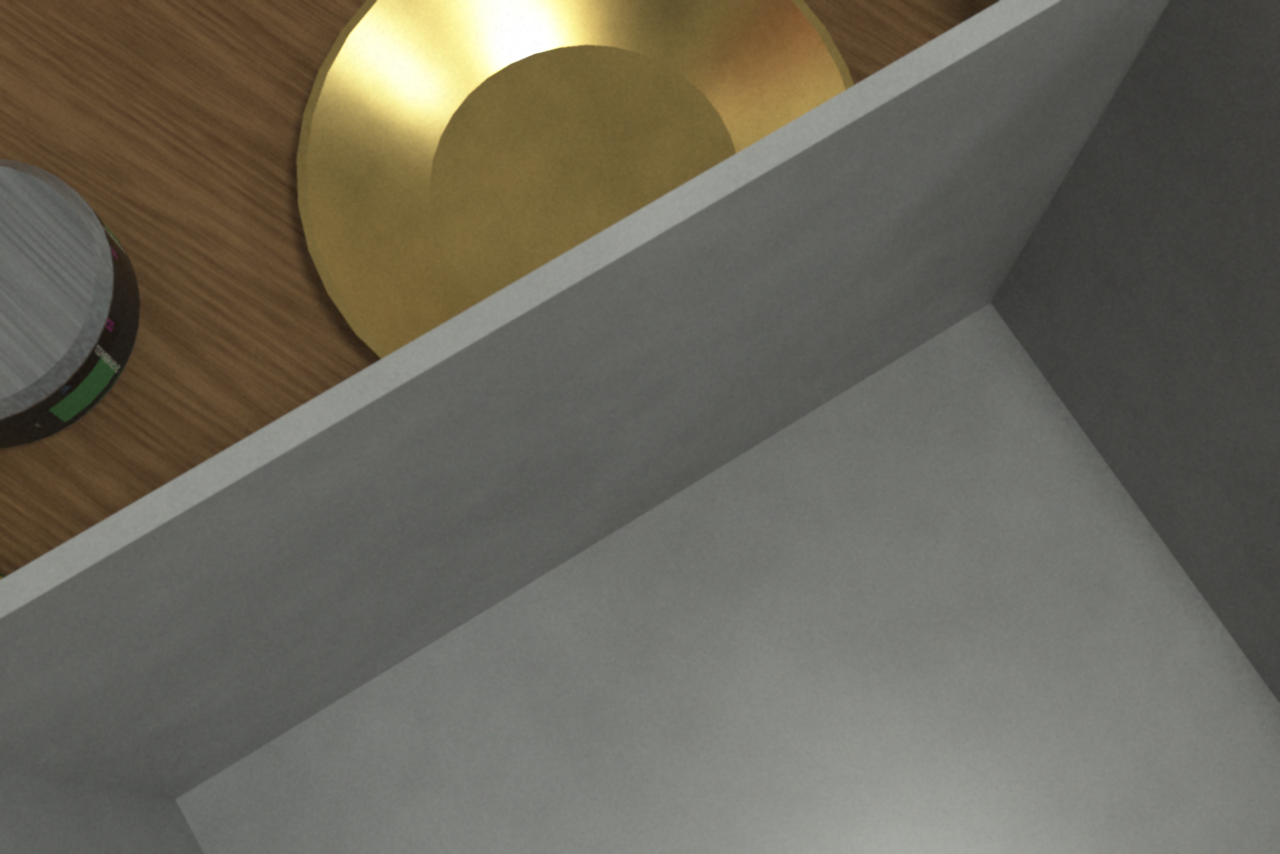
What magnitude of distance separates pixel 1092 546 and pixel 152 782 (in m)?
0.28

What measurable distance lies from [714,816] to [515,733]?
0.06m

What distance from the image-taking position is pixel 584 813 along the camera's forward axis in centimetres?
46.8

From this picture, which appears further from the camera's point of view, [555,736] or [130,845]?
[555,736]

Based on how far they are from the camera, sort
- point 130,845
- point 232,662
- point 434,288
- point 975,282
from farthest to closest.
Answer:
point 434,288 > point 975,282 > point 130,845 > point 232,662

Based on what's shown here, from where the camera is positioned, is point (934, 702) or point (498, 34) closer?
point (934, 702)

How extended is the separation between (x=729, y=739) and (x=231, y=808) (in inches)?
5.74

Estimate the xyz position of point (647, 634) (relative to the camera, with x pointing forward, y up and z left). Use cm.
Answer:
(48.2, -6.2, -0.2)

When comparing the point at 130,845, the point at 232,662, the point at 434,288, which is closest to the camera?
the point at 232,662

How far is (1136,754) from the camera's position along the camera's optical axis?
1.547 feet

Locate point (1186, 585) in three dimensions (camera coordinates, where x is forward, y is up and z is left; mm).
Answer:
(485, -47, -163)

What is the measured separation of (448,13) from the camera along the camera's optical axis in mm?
524

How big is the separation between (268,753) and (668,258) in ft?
0.80

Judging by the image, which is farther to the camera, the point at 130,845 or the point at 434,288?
the point at 434,288

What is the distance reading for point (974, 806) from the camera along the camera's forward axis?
1.535 ft

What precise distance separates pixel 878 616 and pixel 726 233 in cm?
20.9

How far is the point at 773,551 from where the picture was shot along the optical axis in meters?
0.49

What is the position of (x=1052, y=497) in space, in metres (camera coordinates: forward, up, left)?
(0.492, -0.021, -0.125)

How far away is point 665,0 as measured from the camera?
1.730 ft

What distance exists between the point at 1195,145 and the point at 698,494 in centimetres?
19.2

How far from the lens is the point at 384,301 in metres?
0.49

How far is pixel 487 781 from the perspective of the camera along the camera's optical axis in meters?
0.47

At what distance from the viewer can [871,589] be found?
485 millimetres
